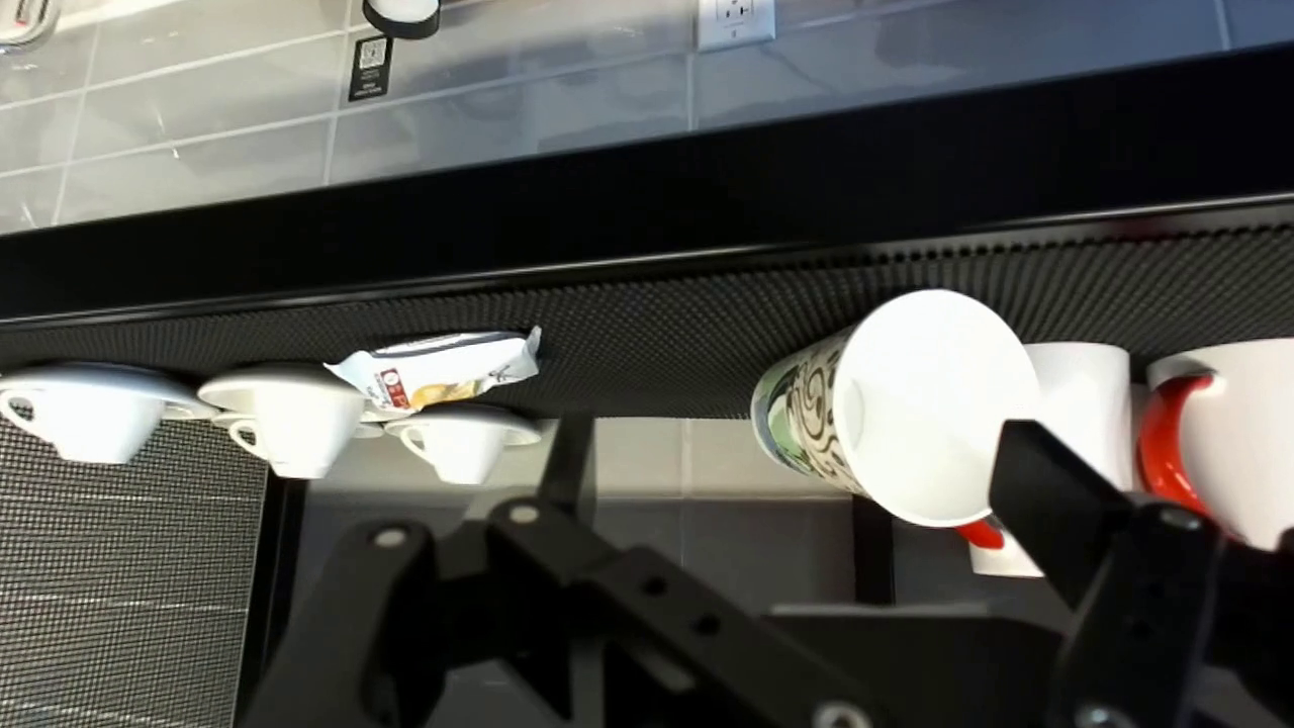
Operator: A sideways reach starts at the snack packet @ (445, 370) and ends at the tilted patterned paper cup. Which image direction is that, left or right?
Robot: right
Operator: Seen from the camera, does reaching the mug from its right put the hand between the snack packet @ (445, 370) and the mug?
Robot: no
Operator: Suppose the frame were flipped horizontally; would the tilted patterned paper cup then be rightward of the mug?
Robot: yes
